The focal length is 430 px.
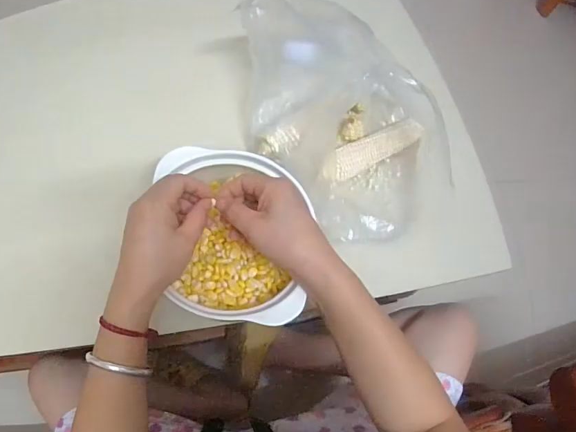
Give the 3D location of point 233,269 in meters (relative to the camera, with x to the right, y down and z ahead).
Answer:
(-0.056, 0.055, 0.429)

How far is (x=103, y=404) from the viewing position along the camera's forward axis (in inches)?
11.98

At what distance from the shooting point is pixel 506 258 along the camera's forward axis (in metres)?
0.541

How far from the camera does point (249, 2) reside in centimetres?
42.8

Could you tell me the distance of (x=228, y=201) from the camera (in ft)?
1.287

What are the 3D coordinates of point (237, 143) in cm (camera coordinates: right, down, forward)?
(-6.7, -9.9, 57.2)

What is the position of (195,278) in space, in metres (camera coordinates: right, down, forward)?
(-0.093, 0.063, 0.421)

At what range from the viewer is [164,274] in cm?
34.9

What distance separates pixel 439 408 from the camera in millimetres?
345

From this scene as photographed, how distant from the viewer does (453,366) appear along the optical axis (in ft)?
1.966

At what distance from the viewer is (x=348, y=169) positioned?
530mm

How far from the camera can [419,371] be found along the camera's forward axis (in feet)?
1.158
